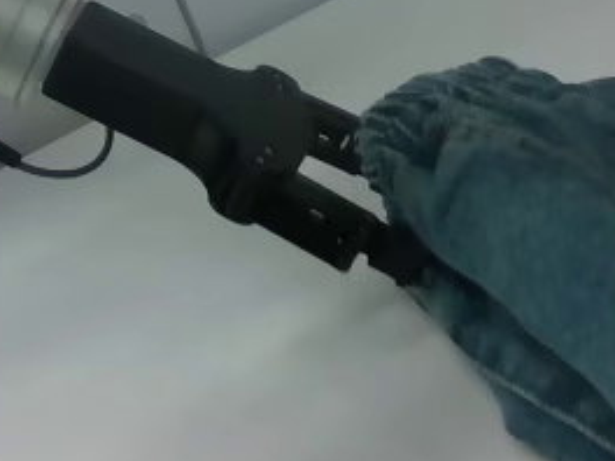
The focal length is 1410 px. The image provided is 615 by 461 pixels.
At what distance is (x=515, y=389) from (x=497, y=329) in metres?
0.04

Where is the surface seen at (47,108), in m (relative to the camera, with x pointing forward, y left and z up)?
(0.852, 0.159, 0.074)

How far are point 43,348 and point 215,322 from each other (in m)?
0.09

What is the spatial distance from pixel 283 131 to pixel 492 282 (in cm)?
8.9

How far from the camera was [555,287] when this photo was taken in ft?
1.58

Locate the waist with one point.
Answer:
(455, 126)

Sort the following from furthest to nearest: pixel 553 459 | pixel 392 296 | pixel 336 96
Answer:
pixel 336 96
pixel 392 296
pixel 553 459

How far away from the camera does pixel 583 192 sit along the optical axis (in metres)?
0.50

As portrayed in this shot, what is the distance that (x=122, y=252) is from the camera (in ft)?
2.22

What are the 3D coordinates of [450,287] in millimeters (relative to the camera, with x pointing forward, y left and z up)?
(523, -51, -20)

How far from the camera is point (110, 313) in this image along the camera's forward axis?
0.63 m

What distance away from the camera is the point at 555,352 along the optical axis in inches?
18.55

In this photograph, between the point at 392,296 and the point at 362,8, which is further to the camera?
the point at 362,8

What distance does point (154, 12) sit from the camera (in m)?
0.85

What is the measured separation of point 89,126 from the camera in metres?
0.85

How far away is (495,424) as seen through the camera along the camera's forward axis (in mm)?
464

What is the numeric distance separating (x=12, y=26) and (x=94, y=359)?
178 mm

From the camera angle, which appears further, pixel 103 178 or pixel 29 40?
pixel 103 178
